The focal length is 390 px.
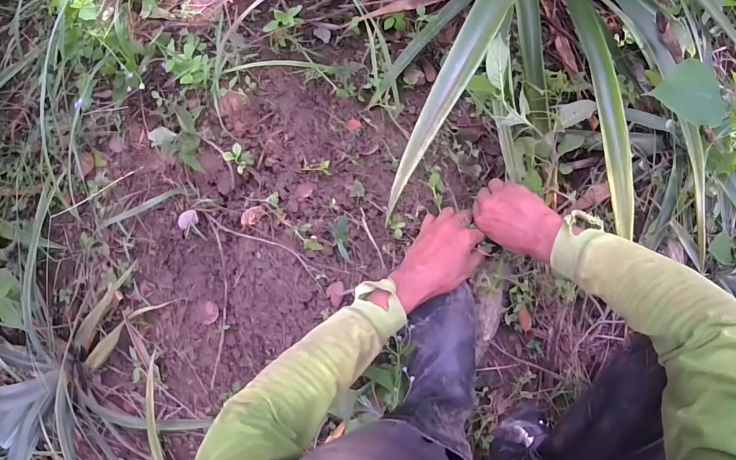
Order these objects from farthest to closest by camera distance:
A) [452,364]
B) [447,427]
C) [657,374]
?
[452,364] → [447,427] → [657,374]

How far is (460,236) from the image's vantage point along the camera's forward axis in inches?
19.02

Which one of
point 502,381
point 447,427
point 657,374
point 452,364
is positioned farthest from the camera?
point 502,381

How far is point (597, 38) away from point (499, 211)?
0.957ft

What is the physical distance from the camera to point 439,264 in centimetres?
47.1

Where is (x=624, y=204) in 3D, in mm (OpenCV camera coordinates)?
(335, -31, 434)

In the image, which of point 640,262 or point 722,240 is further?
point 722,240

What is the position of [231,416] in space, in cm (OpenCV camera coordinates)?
(-13.8, 18.3, 33.7)

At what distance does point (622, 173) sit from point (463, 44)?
11.16 inches

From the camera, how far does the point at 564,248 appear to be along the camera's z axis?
399 mm

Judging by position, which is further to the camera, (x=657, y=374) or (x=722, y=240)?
(x=722, y=240)

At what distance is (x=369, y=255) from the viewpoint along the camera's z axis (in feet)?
1.82

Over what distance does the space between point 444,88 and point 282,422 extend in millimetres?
356

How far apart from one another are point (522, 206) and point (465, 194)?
15.1 cm

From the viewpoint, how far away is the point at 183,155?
50.2 centimetres

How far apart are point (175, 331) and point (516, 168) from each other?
576 mm

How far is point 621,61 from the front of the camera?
0.55 m

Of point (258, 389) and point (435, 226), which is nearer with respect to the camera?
point (258, 389)

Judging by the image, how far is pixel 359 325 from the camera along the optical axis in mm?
427

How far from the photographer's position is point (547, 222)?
440mm

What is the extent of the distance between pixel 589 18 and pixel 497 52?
6.68 inches

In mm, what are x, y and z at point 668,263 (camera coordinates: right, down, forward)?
(288, 37, 296)

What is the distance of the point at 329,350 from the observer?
40.3cm
